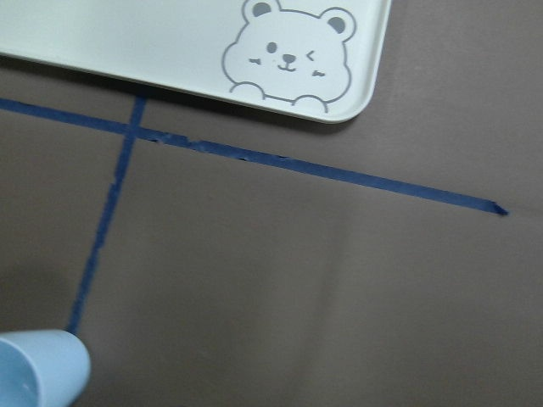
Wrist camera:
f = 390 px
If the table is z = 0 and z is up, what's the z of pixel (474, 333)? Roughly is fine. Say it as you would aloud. zero centimetres
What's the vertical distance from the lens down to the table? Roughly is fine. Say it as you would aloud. thirty-two centimetres
